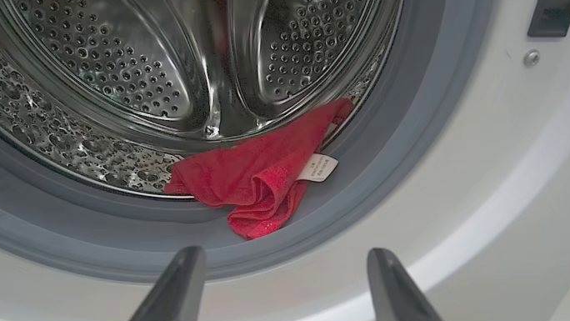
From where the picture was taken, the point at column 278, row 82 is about 58.6 cm away.
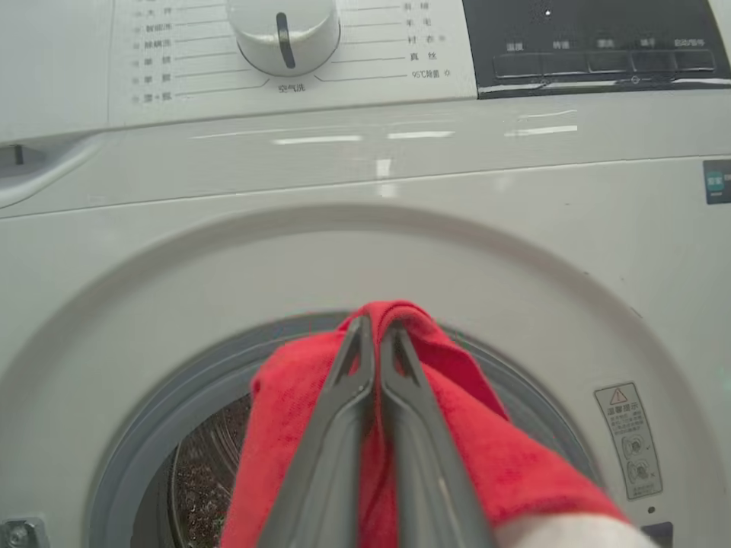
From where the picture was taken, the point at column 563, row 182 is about 20.5 cm away.
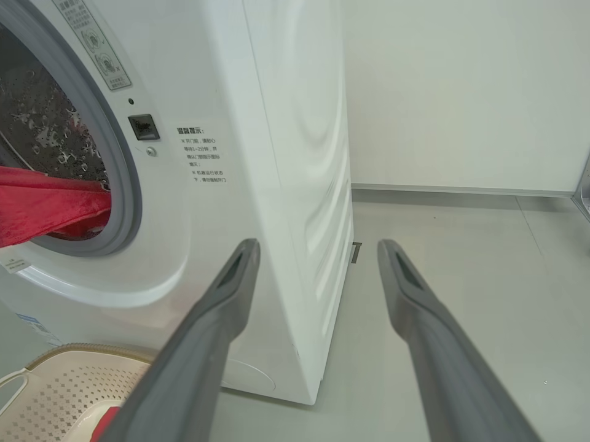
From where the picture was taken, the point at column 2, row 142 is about 44.1 cm away.
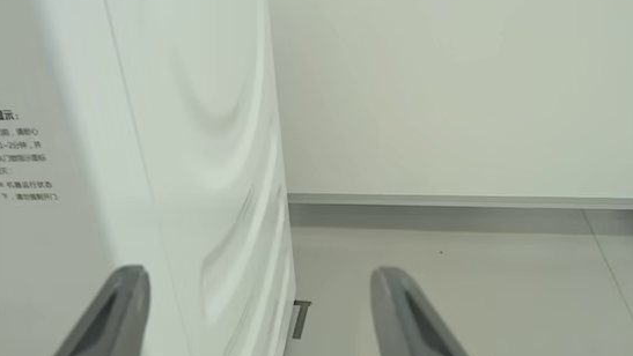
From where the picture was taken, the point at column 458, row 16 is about 84.3 cm away.
